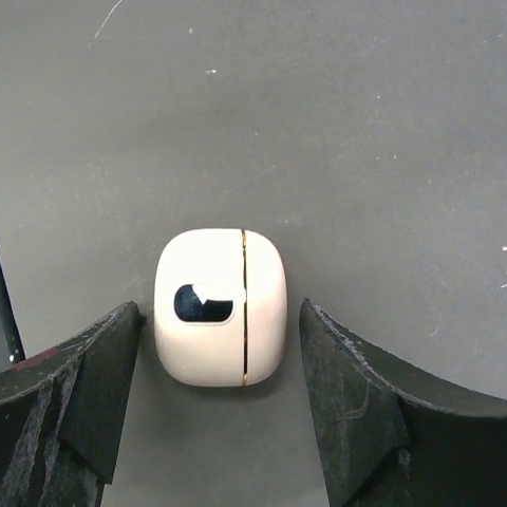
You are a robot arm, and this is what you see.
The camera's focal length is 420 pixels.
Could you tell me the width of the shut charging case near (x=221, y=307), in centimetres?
4.3 centimetres wide.
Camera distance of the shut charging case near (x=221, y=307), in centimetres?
Looks like 13.1 centimetres.
